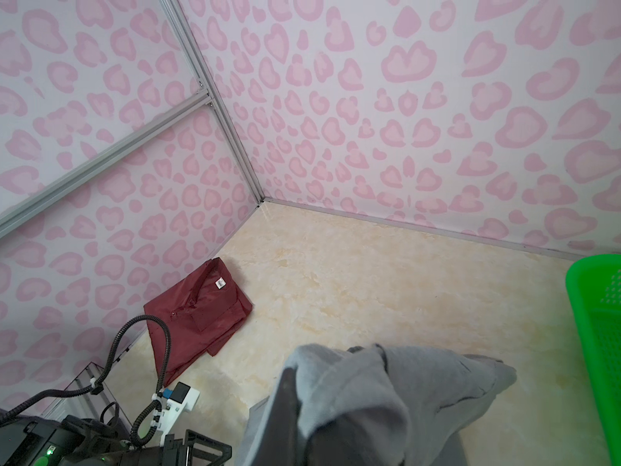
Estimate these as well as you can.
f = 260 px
Operator: Give me the range from the camera to point (172, 43). Use cm. Answer in a sentence.
Robot: Its depth is about 71.8 centimetres.
Operator: Between the folded maroon shirt seen at (202, 322) and point (372, 88), what's the distance (cm)? Answer in a sentence.
Robot: It's about 65.9 centimetres.
Operator: How much distance separates the camera from point (470, 64) (cm)? Tell me briefly.
Robot: Depth: 46.4 centimetres.
Operator: depth from camera for the folded maroon shirt seen at (202, 322)
Use cm. Answer in a sentence.
Robot: I'd say 65.2 centimetres.
Operator: distance from camera to point (538, 426) (cm)? Tell me briefly.
Robot: 39.1 centimetres from the camera.
Operator: For this image, determine the depth of point (256, 33). Use cm. Answer in a sentence.
Robot: Point (256, 33) sits about 63.4 centimetres away.
Operator: Depth of point (359, 53) minus depth of point (505, 94) (cm)? Answer in a sentence.
Robot: It's 7.9 centimetres deeper.
Operator: How far would I have to move to get from point (505, 94) to point (538, 426) in a straight line (cm)? Tell me briefly.
Robot: Looks like 49.1 centimetres.
